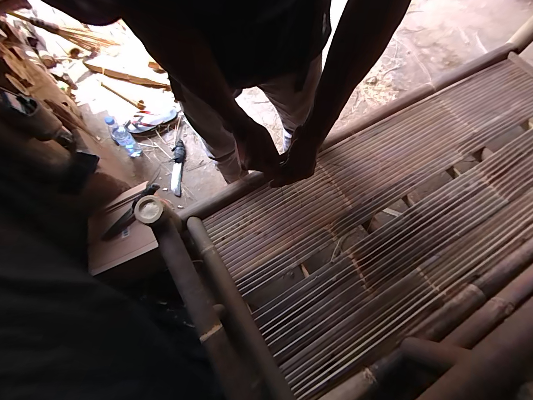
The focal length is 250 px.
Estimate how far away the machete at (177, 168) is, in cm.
119.7
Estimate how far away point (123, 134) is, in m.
1.088
